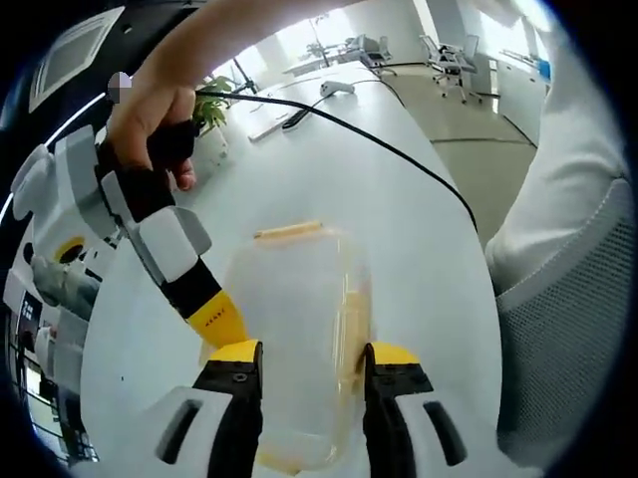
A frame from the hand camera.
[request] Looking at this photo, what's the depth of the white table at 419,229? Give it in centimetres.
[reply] Looks like 21.4 cm.
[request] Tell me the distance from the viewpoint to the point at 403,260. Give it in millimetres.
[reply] Maybe 202 mm.
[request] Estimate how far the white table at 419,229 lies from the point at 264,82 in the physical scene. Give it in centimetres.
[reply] About 404.6 cm, straight-line.
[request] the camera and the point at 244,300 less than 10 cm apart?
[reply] no
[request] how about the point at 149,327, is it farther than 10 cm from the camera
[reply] yes
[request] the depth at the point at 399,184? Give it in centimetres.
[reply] Depth: 26.2 cm.
